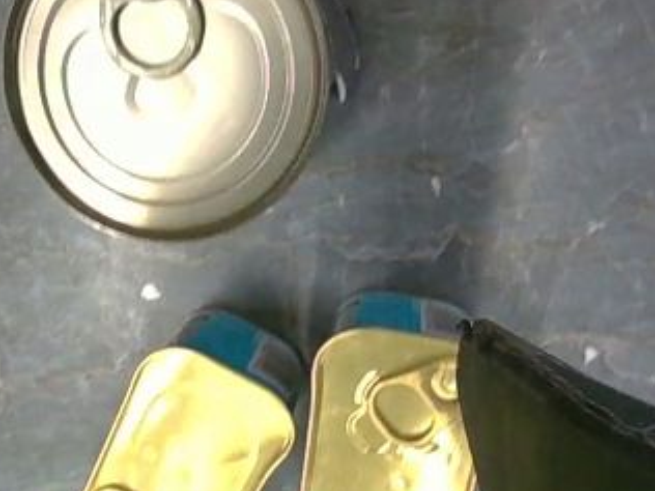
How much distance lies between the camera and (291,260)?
291 millimetres

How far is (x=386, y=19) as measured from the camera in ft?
0.88

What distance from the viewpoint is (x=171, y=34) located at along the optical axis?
6.84 inches

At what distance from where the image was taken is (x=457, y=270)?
0.29 meters

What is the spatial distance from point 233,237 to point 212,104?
4.65 inches

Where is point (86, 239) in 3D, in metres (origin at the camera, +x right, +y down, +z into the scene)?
(-0.091, -0.002, 0.297)

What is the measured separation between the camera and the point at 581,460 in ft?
0.34

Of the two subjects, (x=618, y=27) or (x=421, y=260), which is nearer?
(x=618, y=27)

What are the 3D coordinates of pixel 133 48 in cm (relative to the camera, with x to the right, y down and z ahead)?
(-4.3, -4.3, 17.5)

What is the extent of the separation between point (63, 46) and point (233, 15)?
3.9cm

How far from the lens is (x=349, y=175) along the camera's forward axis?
11.10 inches

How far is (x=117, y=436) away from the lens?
0.26 meters

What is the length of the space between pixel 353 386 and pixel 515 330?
7.1cm

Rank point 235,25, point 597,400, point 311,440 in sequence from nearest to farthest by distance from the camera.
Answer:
point 597,400 → point 235,25 → point 311,440

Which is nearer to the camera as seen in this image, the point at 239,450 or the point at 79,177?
the point at 79,177

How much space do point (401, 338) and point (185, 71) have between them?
0.11 metres

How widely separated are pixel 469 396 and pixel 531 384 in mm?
30

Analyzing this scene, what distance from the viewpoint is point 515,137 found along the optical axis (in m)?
0.27

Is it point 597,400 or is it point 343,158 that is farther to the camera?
point 343,158

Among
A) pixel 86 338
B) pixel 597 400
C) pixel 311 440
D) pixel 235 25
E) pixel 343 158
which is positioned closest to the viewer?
pixel 597 400

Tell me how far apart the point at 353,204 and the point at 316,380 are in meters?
0.07

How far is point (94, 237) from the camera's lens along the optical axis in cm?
29.6

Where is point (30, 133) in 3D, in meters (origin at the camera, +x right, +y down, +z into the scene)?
(-0.069, -0.026, 0.182)
